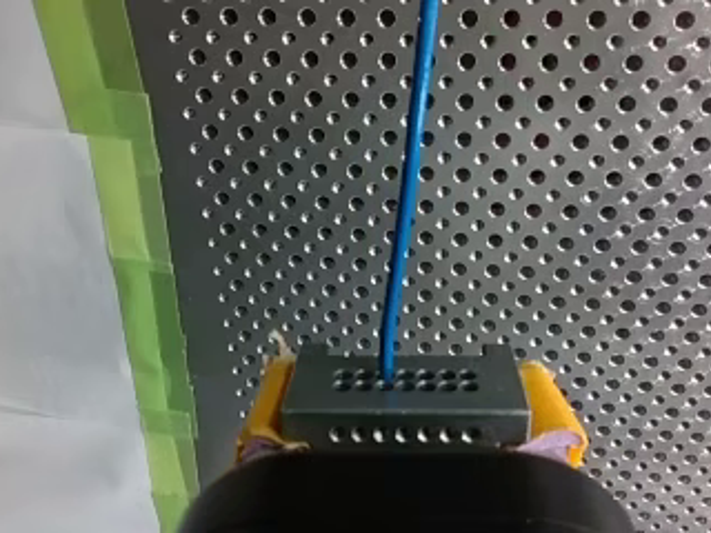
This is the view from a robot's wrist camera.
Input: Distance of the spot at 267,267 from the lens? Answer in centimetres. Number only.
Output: 41.9
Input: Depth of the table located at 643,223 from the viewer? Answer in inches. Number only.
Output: 14.2
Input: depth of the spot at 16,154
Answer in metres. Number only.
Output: 0.413
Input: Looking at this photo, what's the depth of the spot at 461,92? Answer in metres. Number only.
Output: 0.344
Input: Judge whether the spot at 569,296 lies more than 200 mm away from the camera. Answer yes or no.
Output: yes
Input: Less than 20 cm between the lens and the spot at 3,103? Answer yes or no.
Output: no
